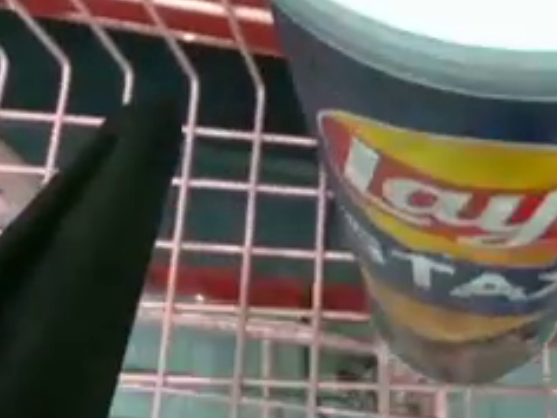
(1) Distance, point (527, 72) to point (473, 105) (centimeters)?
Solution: ~0.8 centimeters
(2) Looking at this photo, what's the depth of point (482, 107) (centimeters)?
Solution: ~7.3 centimeters
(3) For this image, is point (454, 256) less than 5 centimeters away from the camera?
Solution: no
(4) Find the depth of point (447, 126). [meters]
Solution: ~0.078 meters
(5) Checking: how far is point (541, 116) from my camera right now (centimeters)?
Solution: ~7.3 centimeters
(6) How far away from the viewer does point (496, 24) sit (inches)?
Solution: ~2.6 inches
